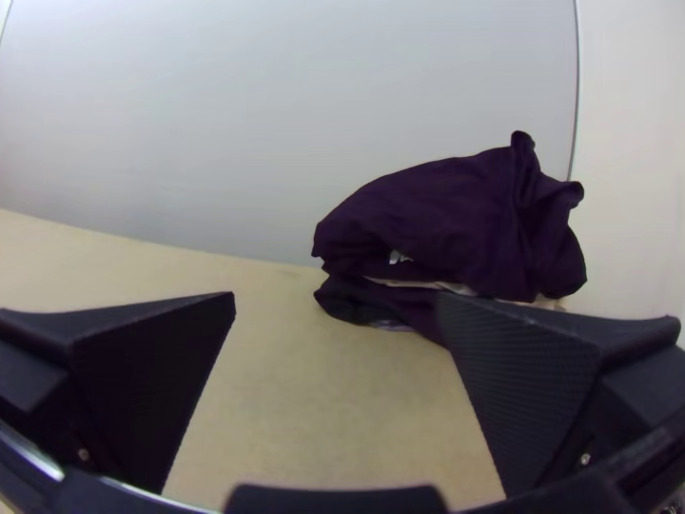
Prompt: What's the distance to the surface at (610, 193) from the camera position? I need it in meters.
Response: 0.634 meters

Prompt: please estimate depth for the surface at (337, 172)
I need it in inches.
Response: 25.1 inches

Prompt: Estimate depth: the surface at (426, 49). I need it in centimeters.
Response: 55.0 centimeters

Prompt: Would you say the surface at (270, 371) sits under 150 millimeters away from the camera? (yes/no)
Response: no

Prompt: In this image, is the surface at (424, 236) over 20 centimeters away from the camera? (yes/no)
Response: yes

